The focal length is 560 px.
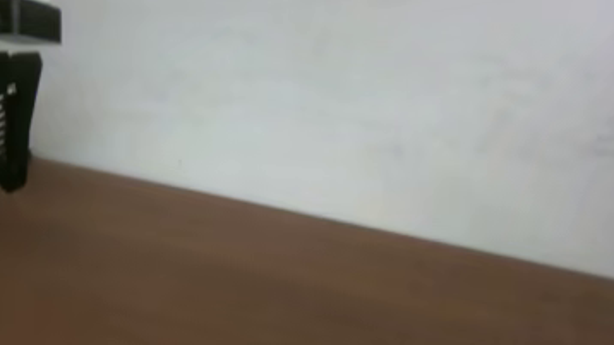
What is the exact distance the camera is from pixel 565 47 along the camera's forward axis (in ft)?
1.814

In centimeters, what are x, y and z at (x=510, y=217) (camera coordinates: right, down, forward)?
(21.9, 5.0, 62.1)

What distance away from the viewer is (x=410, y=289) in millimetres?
548

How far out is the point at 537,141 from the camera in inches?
23.15

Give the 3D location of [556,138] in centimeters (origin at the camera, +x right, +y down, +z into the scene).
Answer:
(24.8, -3.3, 58.2)

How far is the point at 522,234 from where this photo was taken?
625mm

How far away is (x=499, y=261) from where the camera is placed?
0.623 metres

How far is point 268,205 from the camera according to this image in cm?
69.4

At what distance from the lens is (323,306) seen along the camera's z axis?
0.503 m

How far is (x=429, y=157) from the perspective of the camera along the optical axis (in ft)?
2.043

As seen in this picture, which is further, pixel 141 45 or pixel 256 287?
pixel 141 45

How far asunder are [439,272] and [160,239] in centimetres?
29.7

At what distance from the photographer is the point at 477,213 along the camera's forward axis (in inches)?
24.77

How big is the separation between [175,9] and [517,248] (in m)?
0.468

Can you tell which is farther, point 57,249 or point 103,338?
point 57,249

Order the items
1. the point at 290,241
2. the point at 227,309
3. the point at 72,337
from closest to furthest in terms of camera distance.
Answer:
the point at 72,337, the point at 227,309, the point at 290,241

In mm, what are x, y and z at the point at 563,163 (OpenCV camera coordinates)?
(259, -7, 589)

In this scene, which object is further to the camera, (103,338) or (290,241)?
(290,241)

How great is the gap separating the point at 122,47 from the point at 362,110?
0.990 feet

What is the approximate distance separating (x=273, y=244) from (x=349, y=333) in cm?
16.0

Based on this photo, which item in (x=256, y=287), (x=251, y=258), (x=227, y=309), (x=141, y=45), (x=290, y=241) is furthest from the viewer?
(x=141, y=45)

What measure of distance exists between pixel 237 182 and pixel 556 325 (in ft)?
1.263

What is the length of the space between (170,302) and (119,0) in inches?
14.85
